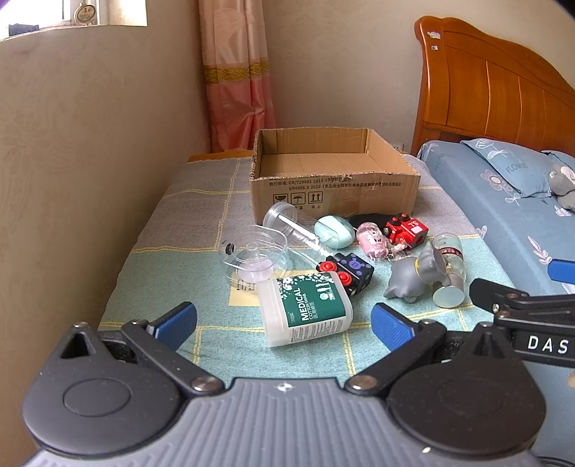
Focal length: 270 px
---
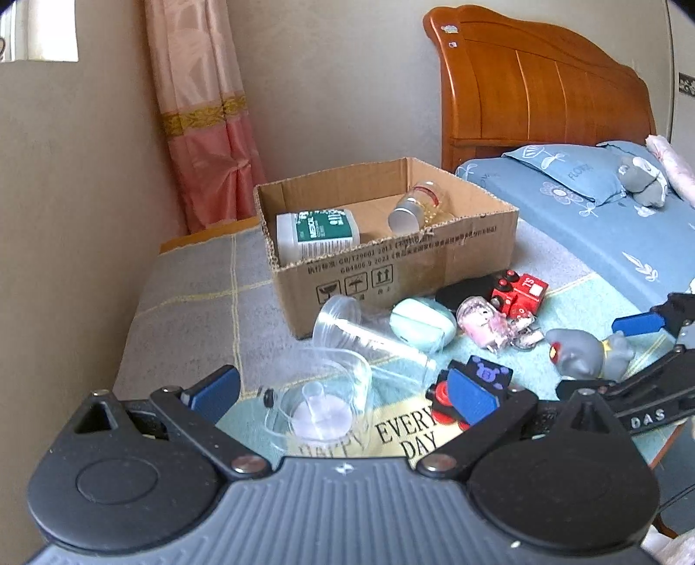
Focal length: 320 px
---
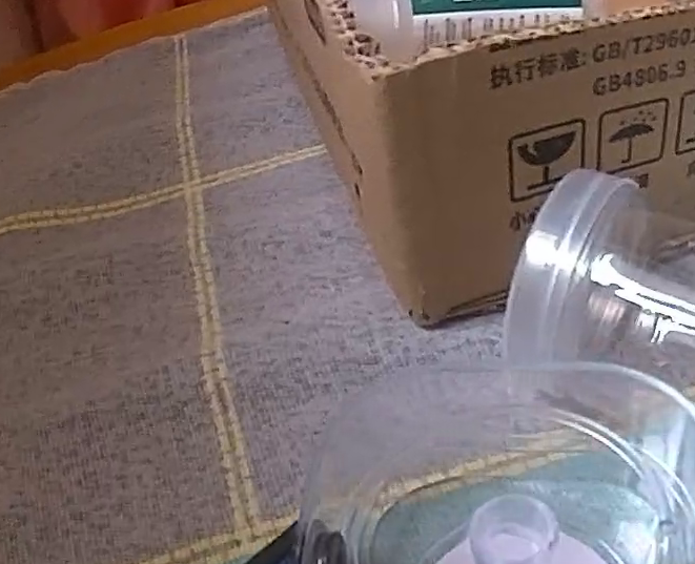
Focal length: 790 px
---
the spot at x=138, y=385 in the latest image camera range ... 21.1 centimetres
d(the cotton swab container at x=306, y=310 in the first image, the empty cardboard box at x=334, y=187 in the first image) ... 19.1 centimetres
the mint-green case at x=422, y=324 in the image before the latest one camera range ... 26.2 centimetres
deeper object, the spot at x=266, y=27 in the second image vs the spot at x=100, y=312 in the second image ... the spot at x=266, y=27 in the second image
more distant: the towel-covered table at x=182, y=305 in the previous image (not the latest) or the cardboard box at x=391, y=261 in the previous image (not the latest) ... the towel-covered table
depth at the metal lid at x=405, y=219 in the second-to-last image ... 35.2 centimetres
